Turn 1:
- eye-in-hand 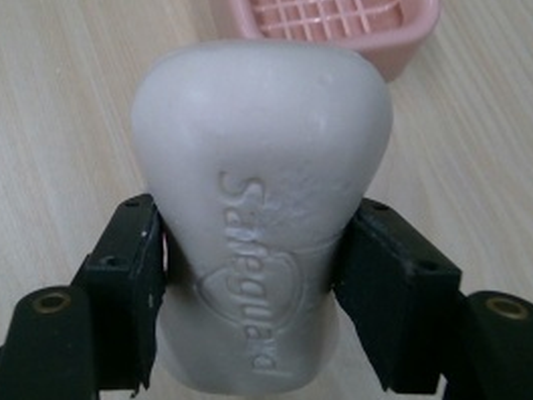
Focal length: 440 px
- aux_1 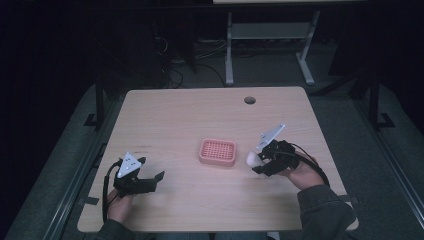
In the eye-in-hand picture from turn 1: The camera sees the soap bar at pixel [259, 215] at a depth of 0.08 metres.
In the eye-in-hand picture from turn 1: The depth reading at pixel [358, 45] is 0.18 metres.
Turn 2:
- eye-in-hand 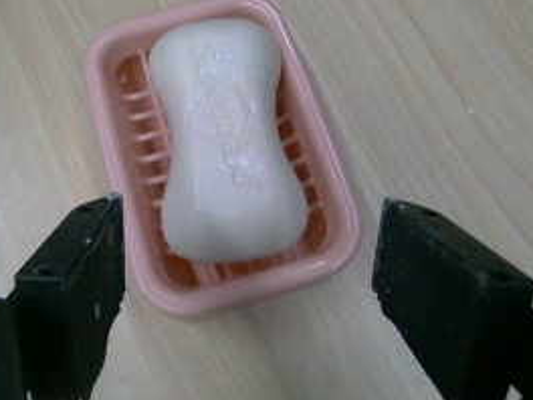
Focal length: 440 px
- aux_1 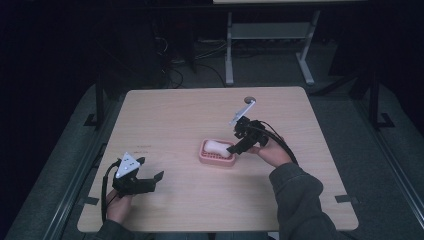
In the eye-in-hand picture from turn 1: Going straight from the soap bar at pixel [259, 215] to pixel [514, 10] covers 0.22 metres.
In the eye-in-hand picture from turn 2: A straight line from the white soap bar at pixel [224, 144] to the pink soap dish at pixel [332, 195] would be 0.05 metres long.
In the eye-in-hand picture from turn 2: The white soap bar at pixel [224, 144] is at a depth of 0.15 metres.
